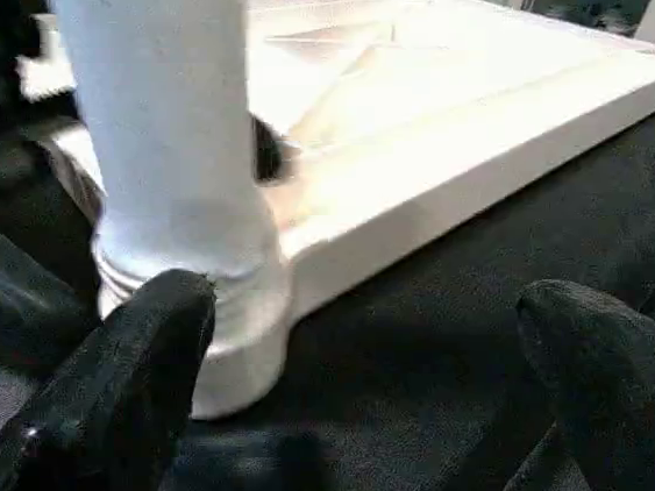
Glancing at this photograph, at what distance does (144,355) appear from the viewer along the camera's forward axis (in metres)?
0.08

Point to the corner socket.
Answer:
(222, 324)

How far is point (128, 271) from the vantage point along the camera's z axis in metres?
0.15

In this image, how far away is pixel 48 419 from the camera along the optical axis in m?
0.06

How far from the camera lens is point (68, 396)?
0.07m

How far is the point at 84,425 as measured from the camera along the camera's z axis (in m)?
0.06
